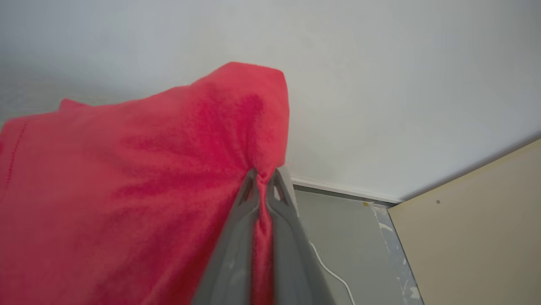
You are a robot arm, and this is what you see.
Which of these two is further from the camera: pixel [345, 64], pixel [363, 15]? Reply in plain English. Answer: Comparing how far pixel [345, 64] and pixel [363, 15] are from the camera, the farther is pixel [345, 64].
Is the gap between the camera and pixel [322, 29] smaller than 20 cm? Answer: nope
So how far away from us is pixel [198, 73] in this picture? Reply in plain English. Answer: Measured from the camera, pixel [198, 73] is 36.1 cm away.
From where this photo was taken, how far away is pixel [394, 44]? Reply in plain English. Answer: The camera sees pixel [394, 44] at a depth of 34.3 cm.
Any idea how far pixel [198, 73] is from pixel [409, 52]? Reply in plain English. Answer: The actual distance between pixel [198, 73] and pixel [409, 52] is close to 36.9 cm.
Has pixel [409, 52] got more than 19 cm of space between it and the camera? Answer: yep
